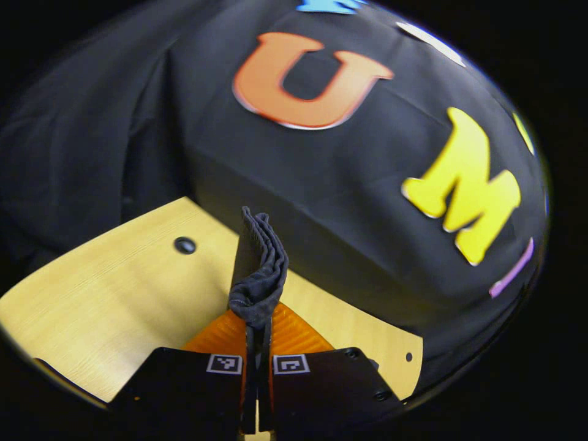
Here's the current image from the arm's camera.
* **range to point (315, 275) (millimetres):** 400
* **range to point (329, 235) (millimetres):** 347
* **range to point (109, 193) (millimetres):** 396
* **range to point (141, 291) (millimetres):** 278
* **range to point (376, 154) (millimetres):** 275
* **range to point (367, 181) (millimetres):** 295
